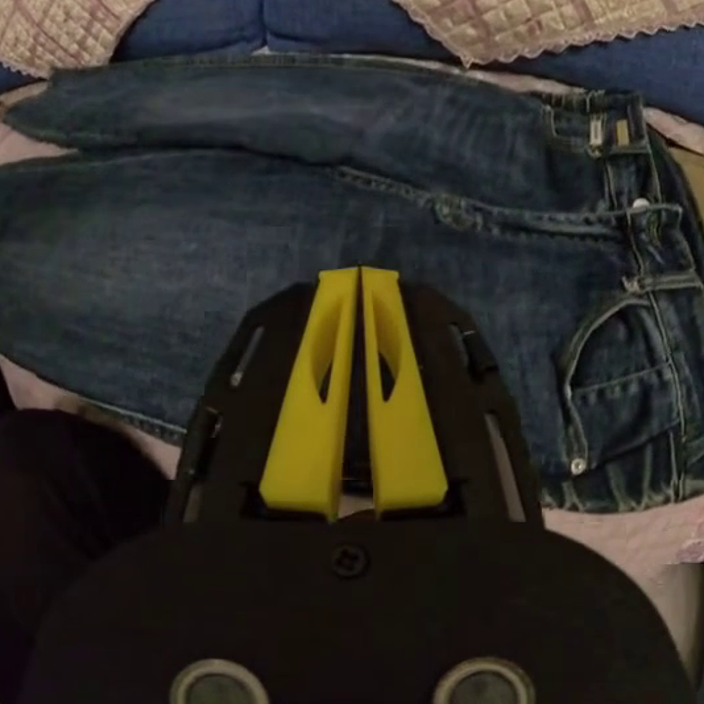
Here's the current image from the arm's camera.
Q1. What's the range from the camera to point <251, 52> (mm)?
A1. 767 millimeters

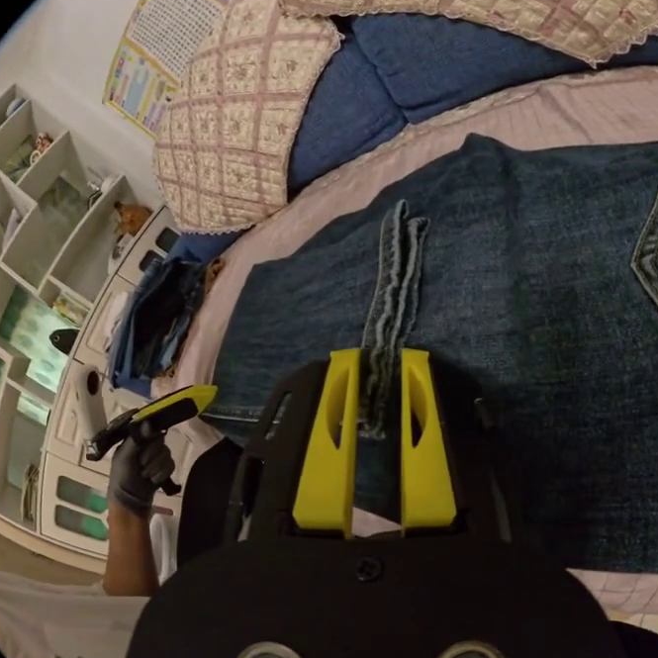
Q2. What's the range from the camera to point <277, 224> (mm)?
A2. 943 millimeters

